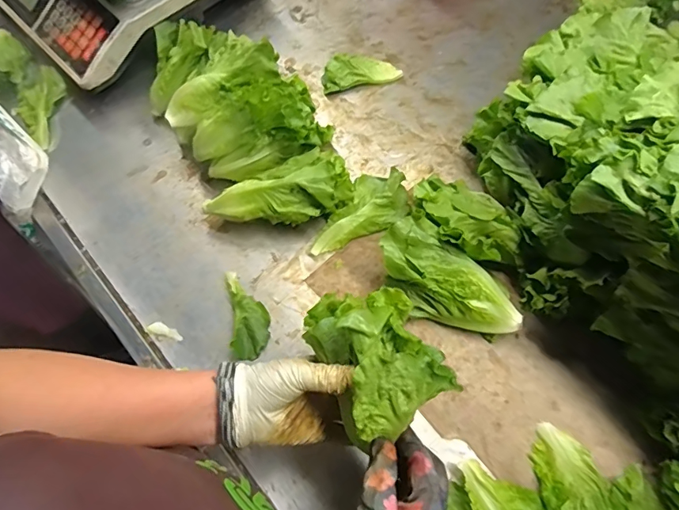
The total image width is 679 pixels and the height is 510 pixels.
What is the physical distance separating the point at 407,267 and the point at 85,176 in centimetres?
43.2

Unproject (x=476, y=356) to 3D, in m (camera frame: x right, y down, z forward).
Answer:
(0.150, 0.112, 0.485)

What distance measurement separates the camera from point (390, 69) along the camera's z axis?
25.03 inches

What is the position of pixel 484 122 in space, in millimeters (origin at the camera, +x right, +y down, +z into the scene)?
(171, -156, 519)

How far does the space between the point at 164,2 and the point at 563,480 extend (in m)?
0.731

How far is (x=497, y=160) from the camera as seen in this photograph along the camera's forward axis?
49.4 cm

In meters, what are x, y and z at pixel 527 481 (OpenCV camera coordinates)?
(0.184, 0.222, 0.434)

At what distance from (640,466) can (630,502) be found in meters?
0.039

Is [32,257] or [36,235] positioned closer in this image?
[36,235]

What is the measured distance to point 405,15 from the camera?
692 mm

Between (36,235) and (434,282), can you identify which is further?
(36,235)

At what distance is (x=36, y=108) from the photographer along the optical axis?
0.594 meters

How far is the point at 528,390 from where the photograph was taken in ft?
1.545

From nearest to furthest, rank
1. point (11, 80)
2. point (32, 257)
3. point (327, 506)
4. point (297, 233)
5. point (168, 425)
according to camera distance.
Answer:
point (168, 425) → point (327, 506) → point (297, 233) → point (11, 80) → point (32, 257)

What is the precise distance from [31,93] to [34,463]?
0.582m

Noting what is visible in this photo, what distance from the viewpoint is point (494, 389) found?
0.471m

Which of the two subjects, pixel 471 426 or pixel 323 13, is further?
pixel 323 13

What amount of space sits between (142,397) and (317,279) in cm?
23.3

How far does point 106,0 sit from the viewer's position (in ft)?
1.862

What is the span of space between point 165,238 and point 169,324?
0.354 feet

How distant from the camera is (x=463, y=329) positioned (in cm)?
49.4

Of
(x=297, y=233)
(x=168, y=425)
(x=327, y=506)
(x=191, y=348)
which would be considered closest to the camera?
(x=168, y=425)

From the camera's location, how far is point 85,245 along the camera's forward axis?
0.535 meters
